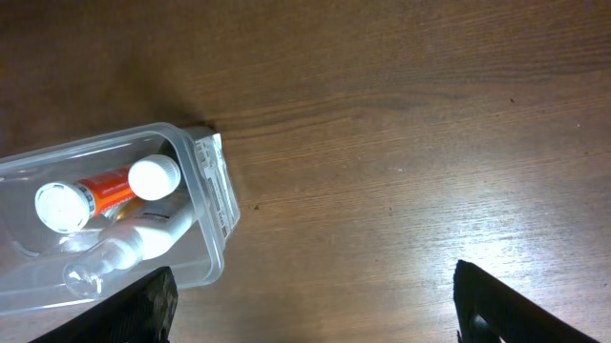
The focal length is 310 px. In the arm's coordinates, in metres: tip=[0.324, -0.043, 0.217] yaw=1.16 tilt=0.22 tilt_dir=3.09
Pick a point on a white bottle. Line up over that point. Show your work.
White bottle: at (143, 234)
Where the gripper would land: (321, 155)
Offset right in the picture ≈ -0.135 m
Offset up in the picture ≈ -0.049 m
Picture right, in the arm's axes = (cos(yaw), sin(yaw)) = (cos(1.16), sin(1.16)) = (0.399, 0.917)
Picture up, in the arm's axes = (-sin(yaw), cos(yaw)) = (-0.917, 0.399)
Move = offset right * picture right + offset up * picture up = -0.135 * (0.399, 0.917) + (-0.049) * (-0.917, 0.399) = (-0.009, -0.143) m
Goal = tip + move = (0.324, -0.043) + (-0.009, -0.143) = (0.315, -0.186) m
Length of the move = sqrt((-0.009)^2 + (-0.143)^2) = 0.143 m
Already lined up (within 0.02 m)? 0.143 >= 0.02, so no
